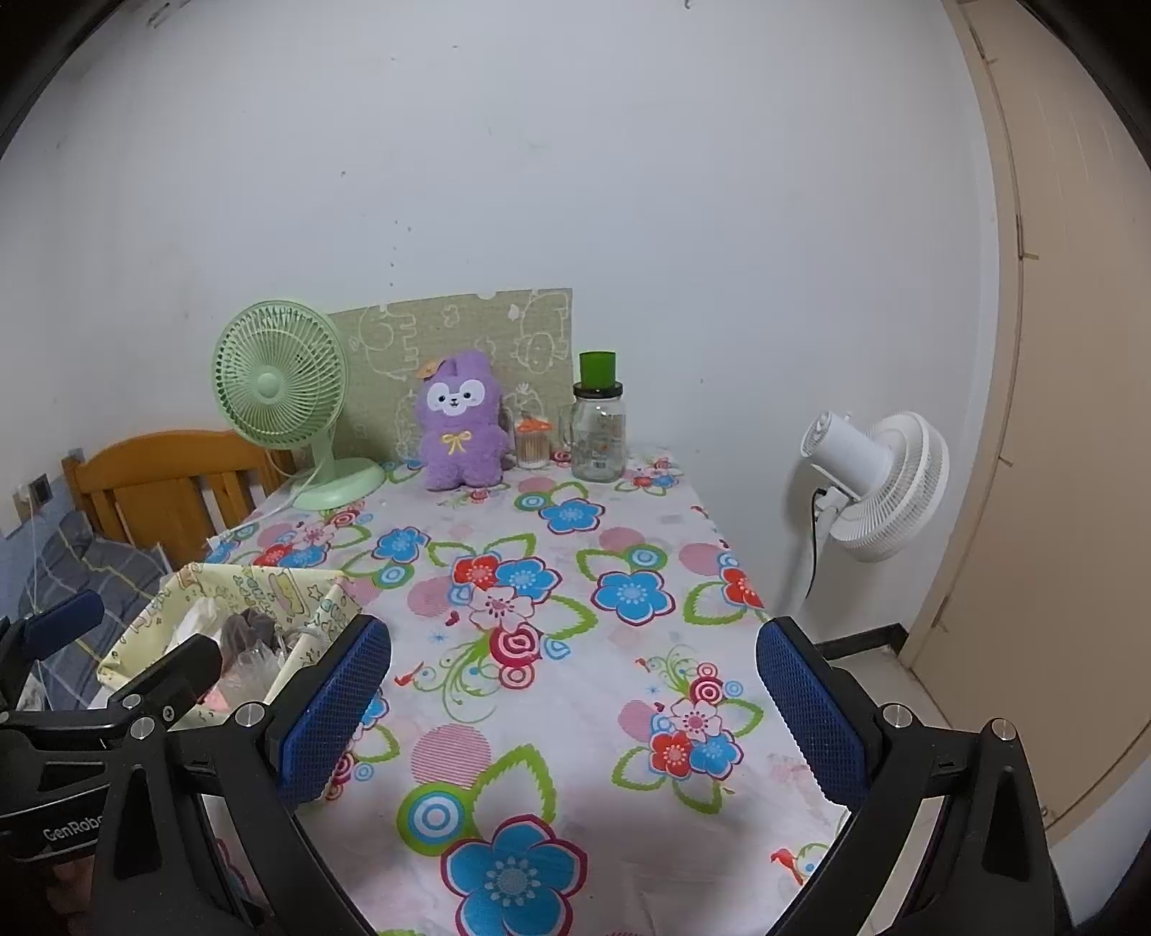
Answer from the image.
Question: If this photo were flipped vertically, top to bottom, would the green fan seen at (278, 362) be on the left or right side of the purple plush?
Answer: left

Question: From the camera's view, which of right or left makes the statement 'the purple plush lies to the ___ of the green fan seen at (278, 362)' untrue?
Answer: left

